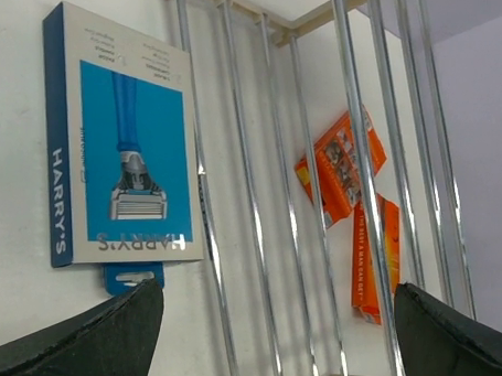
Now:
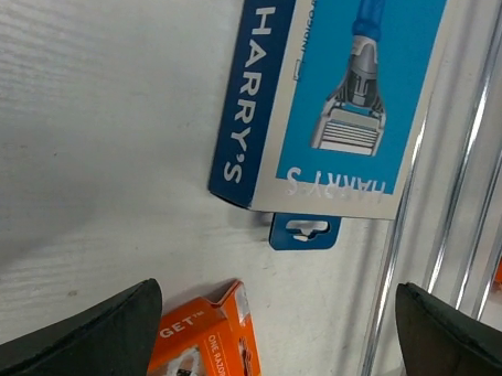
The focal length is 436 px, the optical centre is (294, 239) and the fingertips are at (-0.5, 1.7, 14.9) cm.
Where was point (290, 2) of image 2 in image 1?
[66, 142]
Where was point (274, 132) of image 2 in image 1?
[77, 213]
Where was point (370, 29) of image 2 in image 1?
[131, 146]
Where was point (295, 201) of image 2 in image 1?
[109, 253]
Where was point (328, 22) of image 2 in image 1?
[97, 148]
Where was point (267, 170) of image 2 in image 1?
[79, 236]
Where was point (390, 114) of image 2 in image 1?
[167, 191]
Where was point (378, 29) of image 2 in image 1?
[138, 145]
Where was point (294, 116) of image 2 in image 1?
[89, 202]
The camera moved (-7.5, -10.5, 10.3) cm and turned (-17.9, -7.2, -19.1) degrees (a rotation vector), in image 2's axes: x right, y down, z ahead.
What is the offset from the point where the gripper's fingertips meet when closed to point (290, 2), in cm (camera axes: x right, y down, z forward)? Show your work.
Same point in image 1: (66, 142)
Lens distortion: small
With the camera's turn undone = (66, 142) rotated by (17.9, 7.2, 19.1) degrees = (174, -76)
Parallax in x = 174 - 290 = -116 px
Pixels from centre = 174 - 294 = -120 px
Depth = (focal length * move right - pixels from centre * move ahead) / parallax = (436 * (-7.5) - (-120) * 10.3) / (-116) = (-3270 - (-1236)) / (-116) = -2034 / (-116) = 17.5 cm
Right of the camera = (x - centre x) * depth / focal length = (290 - 294) * 17.5 / 436 = -0.2 cm
Down from the camera = (y - centre y) * depth / focal length = (2 - 239) * 17.5 / 436 = -9.5 cm
Offset = (right, down, depth) - fingertips = (-0.2, -9.5, 17.5) - (-0.5, 1.7, 14.9) = (0.3, -11.2, 2.6) cm
Is that point where the fingertips would close? no
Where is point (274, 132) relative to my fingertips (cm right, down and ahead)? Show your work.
Same point in image 1: (77, 213)
Lens distortion: small
With the camera's turn undone = (77, 213) rotated by (17.9, 7.2, 19.1) degrees = (168, 10)
Parallax in y = 10 - 132 = -122 px
Pixels from centre = 10 - 239 = -229 px
Depth = (focal length * move down - pixels from centre * move ahead) / parallax = (436 * (-10.5) - (-229) * 10.3) / (-122) = (-4578 - (-2358.7)) / (-122) = -2219.3 / (-122) = 18.2 cm
Right of the camera = (x - centre x) * depth / focal length = (274 - 294) * 18.2 / 436 = -0.8 cm
Down from the camera = (y - centre y) * depth / focal length = (132 - 239) * 18.2 / 436 = -4.5 cm
Offset = (right, down, depth) - fingertips = (-0.8, -4.5, 18.2) - (-0.5, 1.7, 14.9) = (-0.3, -6.2, 3.3) cm
Is that point where the fingertips would close? no
